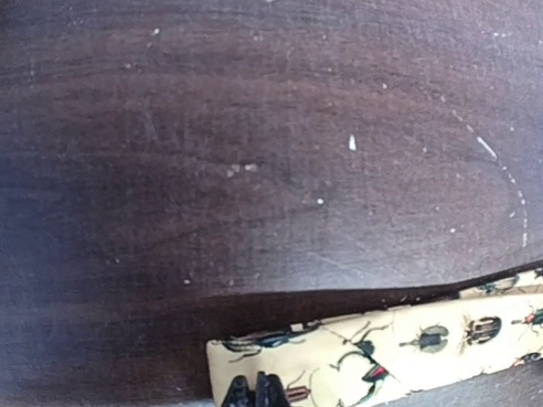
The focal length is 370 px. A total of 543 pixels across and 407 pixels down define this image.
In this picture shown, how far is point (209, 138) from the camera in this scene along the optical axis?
0.108m

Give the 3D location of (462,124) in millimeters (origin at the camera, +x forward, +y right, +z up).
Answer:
(126, 73, 30)

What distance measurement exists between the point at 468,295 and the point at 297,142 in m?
0.088

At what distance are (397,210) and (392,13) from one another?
0.233ft

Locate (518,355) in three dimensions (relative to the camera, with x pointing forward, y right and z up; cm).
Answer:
(13.1, 11.0, -6.7)

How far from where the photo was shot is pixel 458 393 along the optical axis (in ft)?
0.444

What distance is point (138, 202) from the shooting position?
0.343 ft

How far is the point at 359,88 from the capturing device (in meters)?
0.117

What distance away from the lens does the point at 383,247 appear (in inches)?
4.79

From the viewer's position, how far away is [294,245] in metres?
0.115

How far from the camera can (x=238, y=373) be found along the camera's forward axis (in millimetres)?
98

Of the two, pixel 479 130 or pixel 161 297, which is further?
pixel 479 130

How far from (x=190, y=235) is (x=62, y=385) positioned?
70mm

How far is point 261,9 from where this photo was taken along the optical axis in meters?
0.109

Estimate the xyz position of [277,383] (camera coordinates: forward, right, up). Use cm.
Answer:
(8.5, 0.2, -4.4)

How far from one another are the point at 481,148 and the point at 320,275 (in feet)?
0.265

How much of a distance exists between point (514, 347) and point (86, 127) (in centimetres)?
18.5

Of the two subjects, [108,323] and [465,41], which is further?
[465,41]

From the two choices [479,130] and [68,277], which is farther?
[479,130]

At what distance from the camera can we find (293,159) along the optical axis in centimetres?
11.3

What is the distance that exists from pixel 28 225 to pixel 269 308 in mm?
81
